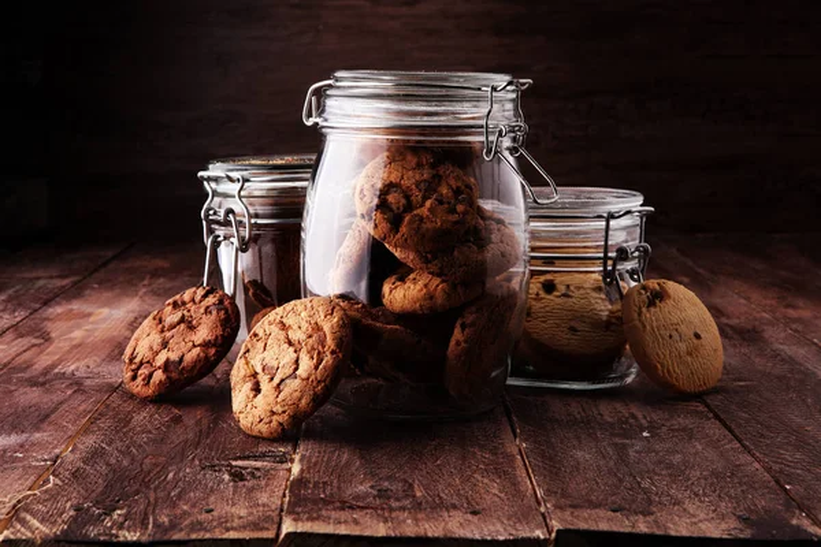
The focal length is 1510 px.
Q: How far would I have to move to get from the round cookie at x=289, y=365 to the glass jar at x=420, y=235 in a straight line? Give it in m. Number only.
A: 0.080
Q: How far would I have to move to get from the glass jar lid at x=413, y=100 to the metal wire bail clasp at x=516, y=136 in a straight line? Give it in m. Number only.
A: 0.068
Q: How far would I have to move to get from point x=490, y=427 to point x=73, y=436 in a straight line? Give it in m. Number only.
A: 0.188
Q: How far would I have to move to get from point x=208, y=469 to point x=86, y=405 in a straight line? Give it in m. Number only.
A: 0.116
Q: Give me the range from the camera to the glass jar at x=420, y=235. Give it in m. Number only.
A: 0.659
